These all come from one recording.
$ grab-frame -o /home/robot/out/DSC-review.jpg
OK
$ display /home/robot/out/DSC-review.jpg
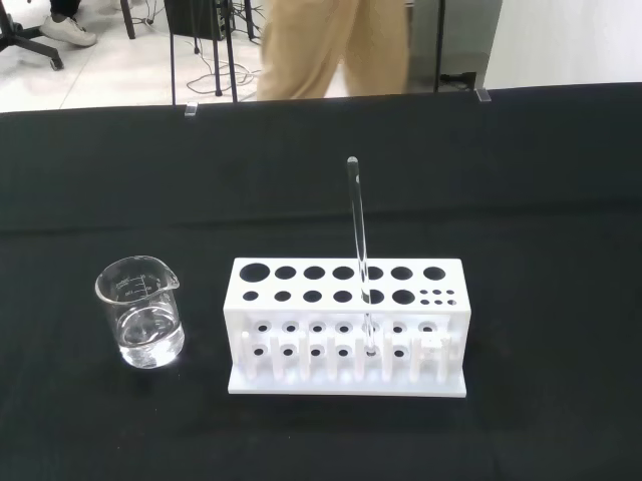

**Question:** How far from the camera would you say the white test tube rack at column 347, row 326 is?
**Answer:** 59.7 centimetres.

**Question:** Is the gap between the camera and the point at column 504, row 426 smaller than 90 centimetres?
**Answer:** Yes.

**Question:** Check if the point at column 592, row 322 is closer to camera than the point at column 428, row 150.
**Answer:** Yes.

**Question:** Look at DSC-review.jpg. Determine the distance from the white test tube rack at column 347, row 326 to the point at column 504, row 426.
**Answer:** 16.9 centimetres.

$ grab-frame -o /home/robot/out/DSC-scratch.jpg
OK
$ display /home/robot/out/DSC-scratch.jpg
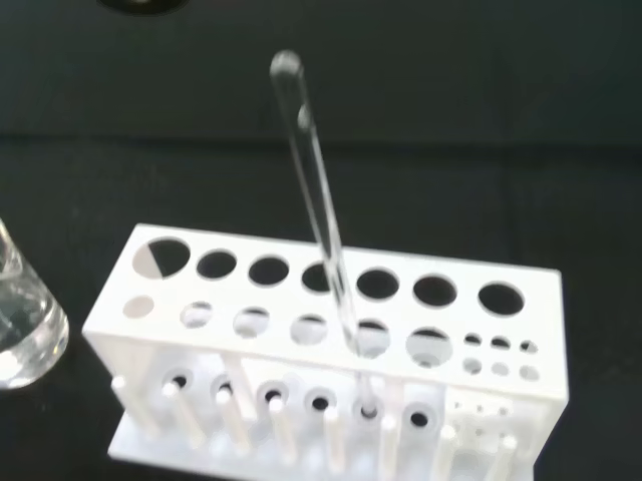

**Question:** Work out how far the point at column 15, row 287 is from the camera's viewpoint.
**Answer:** 34.1 centimetres.

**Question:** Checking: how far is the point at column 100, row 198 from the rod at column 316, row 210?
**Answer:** 33.1 centimetres.

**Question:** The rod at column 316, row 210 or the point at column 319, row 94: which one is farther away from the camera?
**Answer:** The point at column 319, row 94.

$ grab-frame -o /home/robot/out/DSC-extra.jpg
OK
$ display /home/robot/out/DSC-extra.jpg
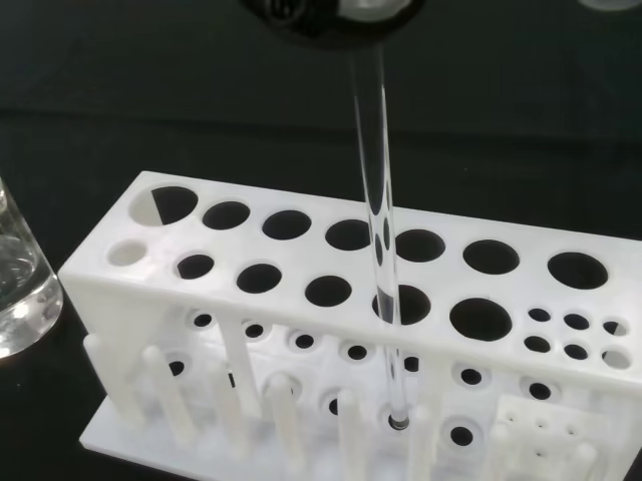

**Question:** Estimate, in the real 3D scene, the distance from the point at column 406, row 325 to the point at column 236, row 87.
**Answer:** 35.7 centimetres.

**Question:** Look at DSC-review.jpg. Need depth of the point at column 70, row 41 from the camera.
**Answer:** 308.3 centimetres.

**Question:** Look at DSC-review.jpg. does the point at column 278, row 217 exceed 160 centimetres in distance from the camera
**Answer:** No.

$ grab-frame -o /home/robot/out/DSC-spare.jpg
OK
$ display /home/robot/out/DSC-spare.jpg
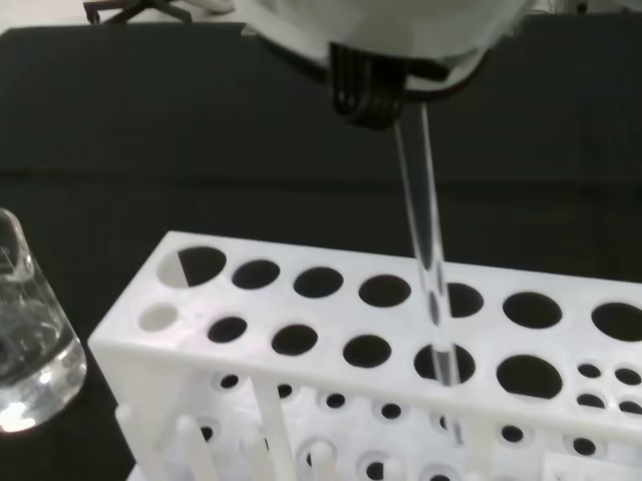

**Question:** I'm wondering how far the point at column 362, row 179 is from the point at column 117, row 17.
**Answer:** 277.6 centimetres.

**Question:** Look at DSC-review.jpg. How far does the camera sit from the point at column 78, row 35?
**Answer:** 307.5 centimetres.

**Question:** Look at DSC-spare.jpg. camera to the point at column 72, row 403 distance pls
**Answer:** 33.4 centimetres.

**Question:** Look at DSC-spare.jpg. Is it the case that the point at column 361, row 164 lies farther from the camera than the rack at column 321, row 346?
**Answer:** Yes.

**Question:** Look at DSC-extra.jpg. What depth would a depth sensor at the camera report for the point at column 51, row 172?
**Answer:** 45.4 centimetres.

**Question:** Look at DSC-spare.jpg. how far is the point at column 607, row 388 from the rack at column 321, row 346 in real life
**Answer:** 9.9 centimetres.

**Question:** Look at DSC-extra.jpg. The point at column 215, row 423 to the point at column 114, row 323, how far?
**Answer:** 6.6 centimetres.

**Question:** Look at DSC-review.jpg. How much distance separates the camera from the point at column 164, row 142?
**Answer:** 96.8 centimetres.

